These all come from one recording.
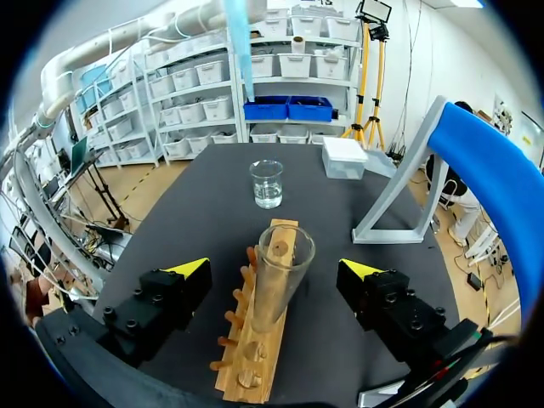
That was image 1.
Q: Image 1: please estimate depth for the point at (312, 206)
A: approx. 0.38 meters
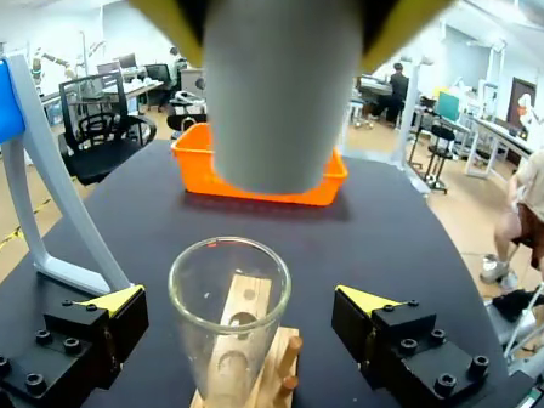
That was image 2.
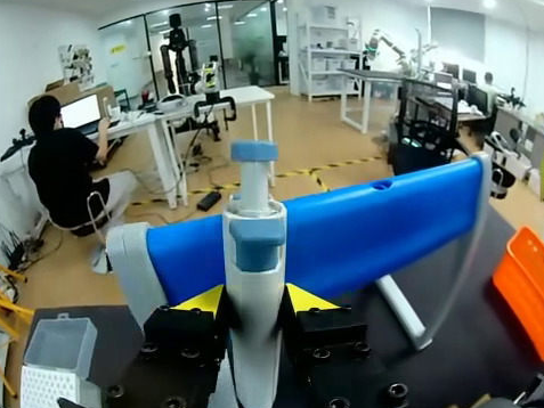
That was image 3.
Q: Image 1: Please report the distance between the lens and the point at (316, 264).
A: approx. 0.27 meters
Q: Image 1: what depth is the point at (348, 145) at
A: approx. 0.46 meters
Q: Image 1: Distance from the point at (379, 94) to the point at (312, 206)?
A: approx. 1.73 meters
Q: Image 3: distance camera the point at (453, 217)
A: approx. 0.16 meters
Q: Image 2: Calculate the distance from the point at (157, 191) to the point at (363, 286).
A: approx. 0.38 meters
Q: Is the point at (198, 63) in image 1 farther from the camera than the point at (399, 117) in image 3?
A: yes
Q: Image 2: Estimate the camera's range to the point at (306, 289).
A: approx. 0.30 meters
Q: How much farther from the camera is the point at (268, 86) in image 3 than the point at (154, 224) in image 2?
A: 4.82 meters
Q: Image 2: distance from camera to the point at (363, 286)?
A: approx. 0.31 meters
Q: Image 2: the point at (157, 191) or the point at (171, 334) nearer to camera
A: the point at (171, 334)
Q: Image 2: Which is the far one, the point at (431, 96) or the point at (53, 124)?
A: the point at (431, 96)
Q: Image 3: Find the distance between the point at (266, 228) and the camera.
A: approx. 0.09 meters
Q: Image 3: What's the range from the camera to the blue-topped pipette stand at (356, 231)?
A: approx. 0.13 meters
